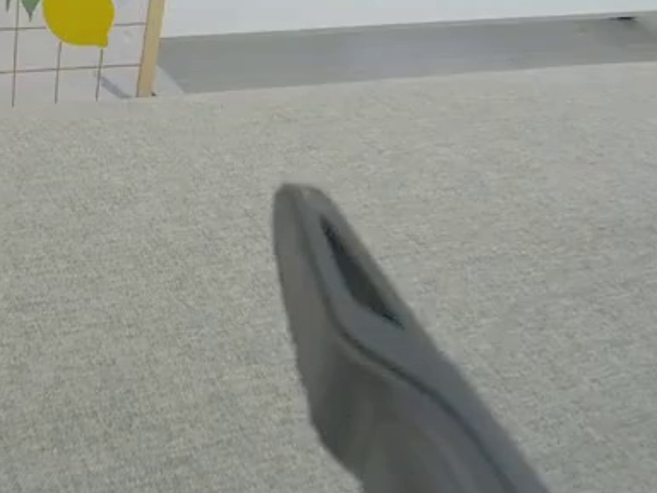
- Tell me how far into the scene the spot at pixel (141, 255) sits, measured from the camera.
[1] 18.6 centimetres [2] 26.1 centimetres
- [2]
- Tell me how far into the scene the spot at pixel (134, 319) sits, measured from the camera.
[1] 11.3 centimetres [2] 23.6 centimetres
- [2]
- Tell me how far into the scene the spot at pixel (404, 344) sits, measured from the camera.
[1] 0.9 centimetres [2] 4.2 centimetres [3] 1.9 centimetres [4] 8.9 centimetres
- [4]
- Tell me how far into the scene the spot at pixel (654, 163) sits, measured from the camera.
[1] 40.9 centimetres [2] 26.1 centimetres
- [1]
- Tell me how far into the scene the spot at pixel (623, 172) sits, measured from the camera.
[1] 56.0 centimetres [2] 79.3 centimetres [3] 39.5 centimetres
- [3]
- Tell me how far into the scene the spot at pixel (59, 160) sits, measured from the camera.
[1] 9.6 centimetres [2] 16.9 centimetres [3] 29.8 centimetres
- [3]
